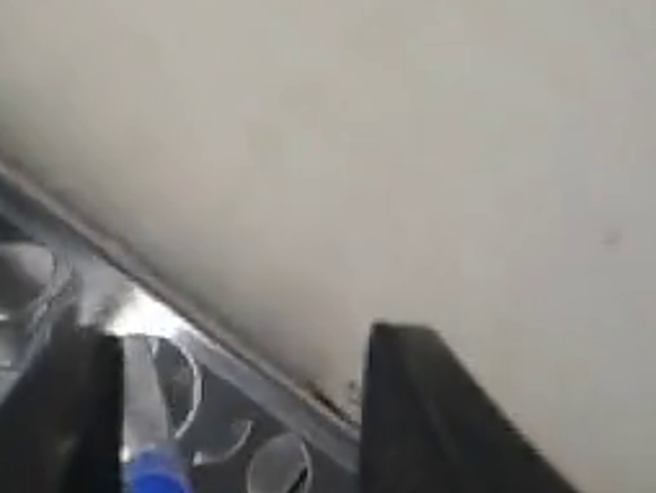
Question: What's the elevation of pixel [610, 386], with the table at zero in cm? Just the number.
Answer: 0.0

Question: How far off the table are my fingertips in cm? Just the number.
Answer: 18.5

